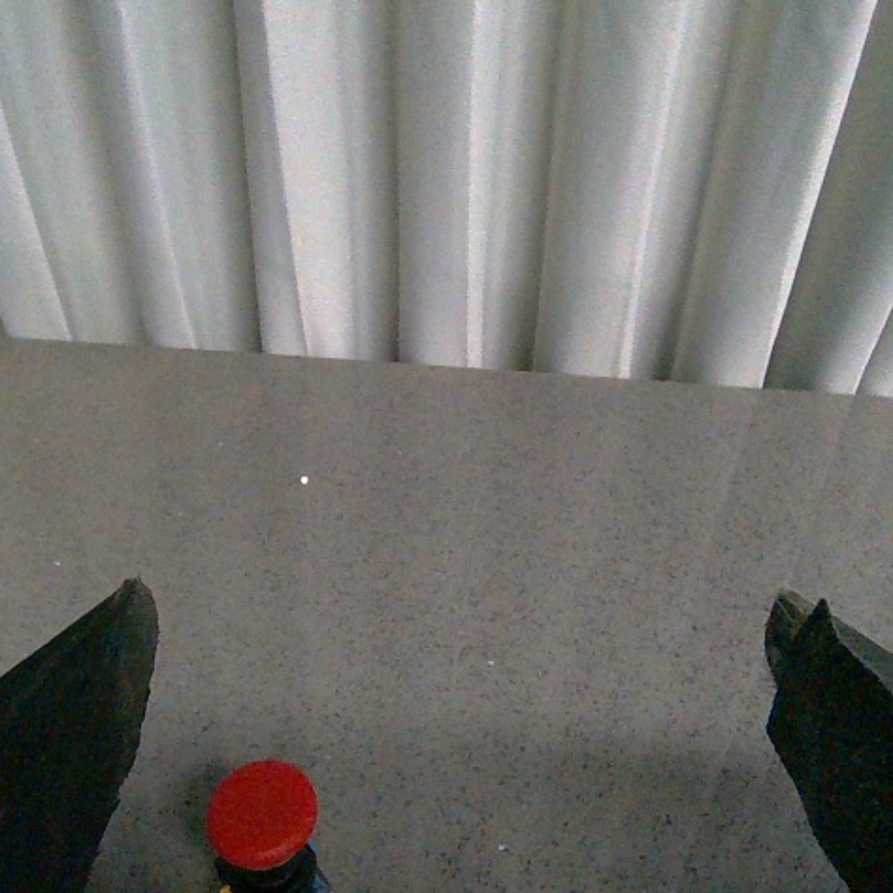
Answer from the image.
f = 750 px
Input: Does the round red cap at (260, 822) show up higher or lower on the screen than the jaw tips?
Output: Lower
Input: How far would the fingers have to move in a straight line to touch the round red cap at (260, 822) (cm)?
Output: Around 19.2 centimetres
